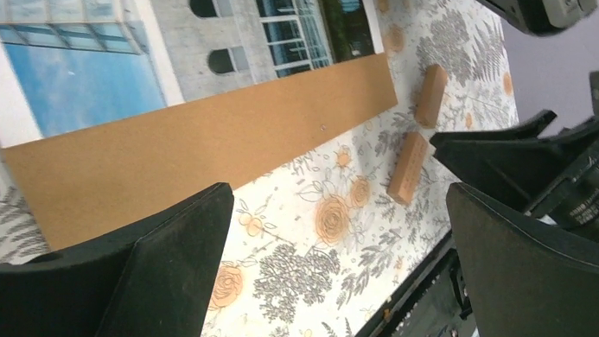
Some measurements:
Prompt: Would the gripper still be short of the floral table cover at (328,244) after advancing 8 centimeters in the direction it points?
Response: nope

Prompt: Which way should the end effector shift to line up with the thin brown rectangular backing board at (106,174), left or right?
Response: left

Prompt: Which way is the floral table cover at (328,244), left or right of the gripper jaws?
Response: left

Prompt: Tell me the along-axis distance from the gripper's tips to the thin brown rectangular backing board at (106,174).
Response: 2.9 centimeters

